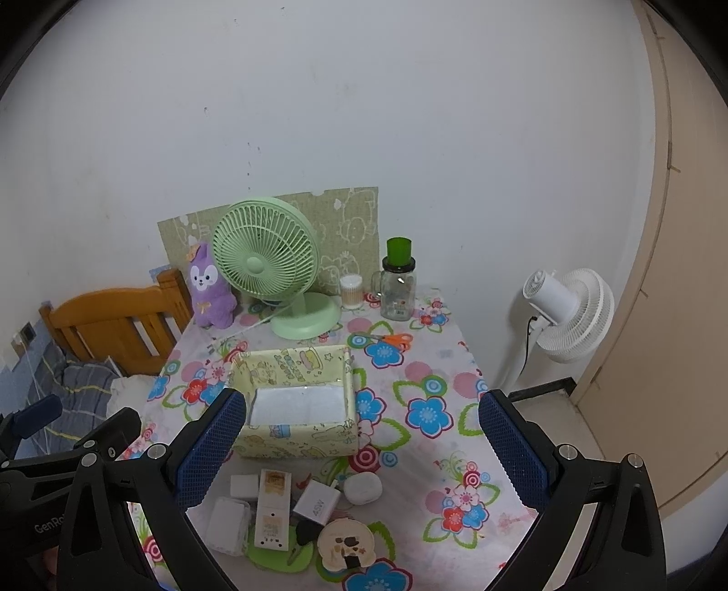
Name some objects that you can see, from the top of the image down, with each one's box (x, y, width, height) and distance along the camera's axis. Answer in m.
- green desk fan: [212, 198, 129, 142], 0.442 m
- purple plush toy: [187, 242, 50, 87], 0.632 m
- glass jar: [372, 257, 44, 64], 0.604 m
- white fan: [500, 269, 114, 125], 0.606 m
- cotton swab container: [339, 274, 25, 36], 0.683 m
- orange scissors: [353, 332, 60, 20], 0.597 m
- white rectangular box: [254, 469, 37, 82], 0.262 m
- white power adapter: [293, 480, 48, 46], 0.305 m
- round cartoon coaster: [317, 519, 59, 53], 0.267 m

